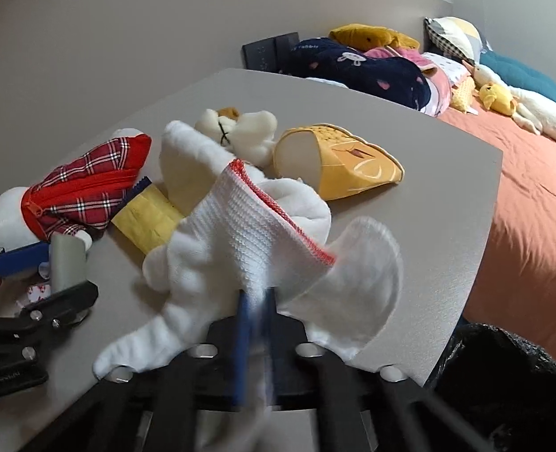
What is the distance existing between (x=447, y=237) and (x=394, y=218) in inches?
1.69

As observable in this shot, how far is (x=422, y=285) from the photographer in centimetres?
14.7

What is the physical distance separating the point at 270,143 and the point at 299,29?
1.734 ft

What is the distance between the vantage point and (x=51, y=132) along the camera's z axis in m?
0.291

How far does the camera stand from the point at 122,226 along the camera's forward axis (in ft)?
0.620

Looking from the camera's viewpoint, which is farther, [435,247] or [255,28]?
[255,28]

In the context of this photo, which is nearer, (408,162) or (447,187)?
(447,187)

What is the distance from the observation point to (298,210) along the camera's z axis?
129 millimetres

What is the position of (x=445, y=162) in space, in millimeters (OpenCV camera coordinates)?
(162, -60, 221)

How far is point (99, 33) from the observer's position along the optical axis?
0.266 metres

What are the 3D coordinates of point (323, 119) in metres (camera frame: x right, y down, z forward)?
(0.052, -0.118, 0.284)

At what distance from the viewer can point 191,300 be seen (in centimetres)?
13.2

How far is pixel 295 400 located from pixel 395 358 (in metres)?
0.084

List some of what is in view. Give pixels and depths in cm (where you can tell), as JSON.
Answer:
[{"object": "black bag", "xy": [523, 397]}, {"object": "yellow bread-shaped cushion", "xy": [340, 162], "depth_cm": 16.3}, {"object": "cream plush bear", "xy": [238, 131], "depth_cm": 22.4}, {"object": "grey table", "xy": [434, 220], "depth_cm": 17.9}, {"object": "orange sheet", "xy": [544, 220]}]

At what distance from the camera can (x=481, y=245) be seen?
0.159 m

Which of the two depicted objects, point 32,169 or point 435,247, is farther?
point 32,169

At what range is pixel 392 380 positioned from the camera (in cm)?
6.4

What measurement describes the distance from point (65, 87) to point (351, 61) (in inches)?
19.14
